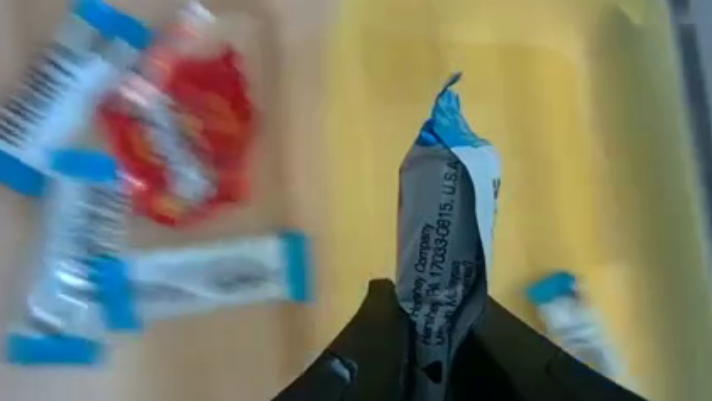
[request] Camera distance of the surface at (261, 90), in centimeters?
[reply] 28.9 centimeters from the camera.
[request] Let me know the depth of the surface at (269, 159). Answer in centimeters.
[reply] About 28.2 centimeters.
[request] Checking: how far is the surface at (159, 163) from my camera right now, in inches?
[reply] The surface at (159, 163) sits about 10.2 inches away.
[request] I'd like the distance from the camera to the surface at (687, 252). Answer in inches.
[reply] It's 11.5 inches away.
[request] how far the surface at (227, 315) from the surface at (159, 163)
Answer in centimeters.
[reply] They're about 7.7 centimeters apart.
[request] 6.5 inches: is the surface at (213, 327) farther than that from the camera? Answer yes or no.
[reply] Yes
